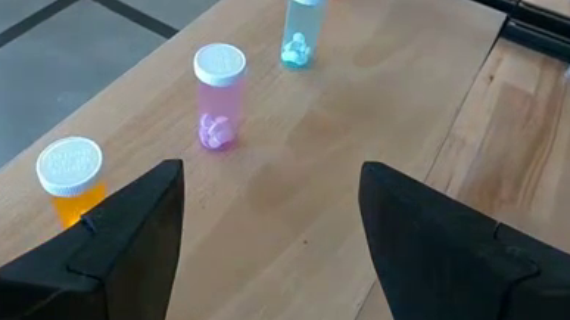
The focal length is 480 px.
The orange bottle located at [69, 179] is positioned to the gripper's left.
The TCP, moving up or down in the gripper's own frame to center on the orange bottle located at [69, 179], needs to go 3.8 centimetres down.
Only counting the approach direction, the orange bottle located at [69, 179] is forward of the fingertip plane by 7.0 centimetres.
